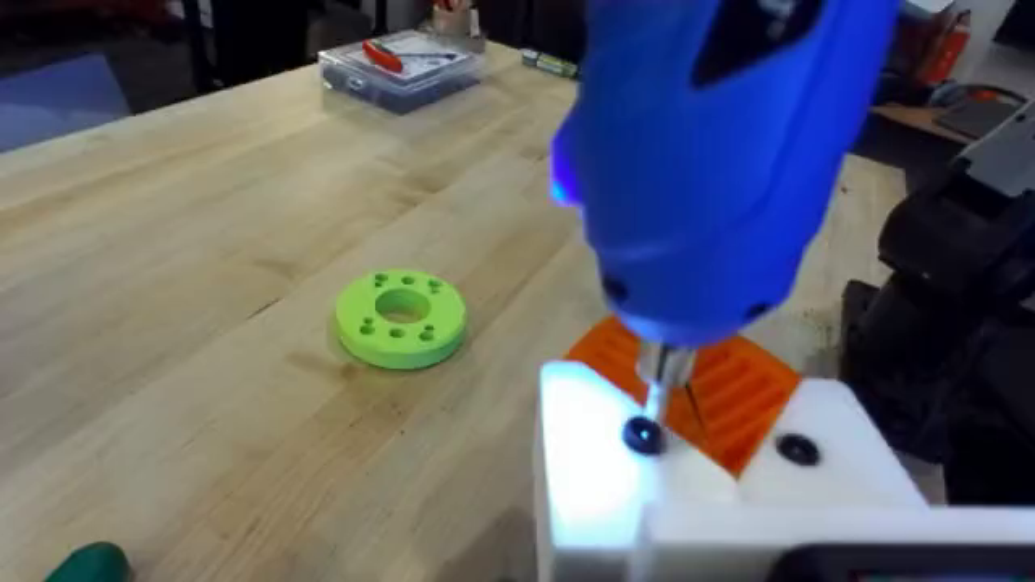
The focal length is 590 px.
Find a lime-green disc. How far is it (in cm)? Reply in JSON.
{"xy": [400, 312], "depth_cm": 41.6}
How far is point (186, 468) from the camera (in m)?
0.31
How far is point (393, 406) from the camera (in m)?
0.36
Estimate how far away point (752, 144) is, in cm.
8.0
